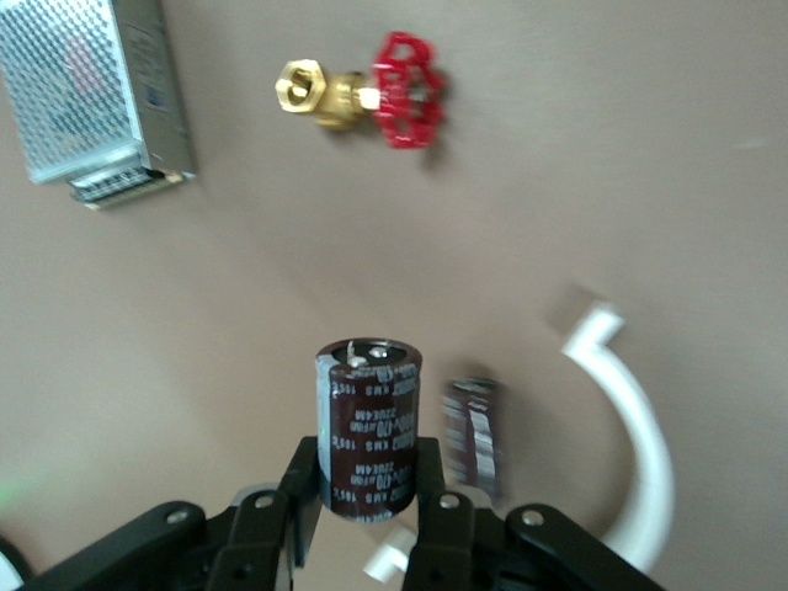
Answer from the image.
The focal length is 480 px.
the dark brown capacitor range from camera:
13.0 cm
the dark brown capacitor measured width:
2.9 cm
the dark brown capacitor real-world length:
5.3 cm
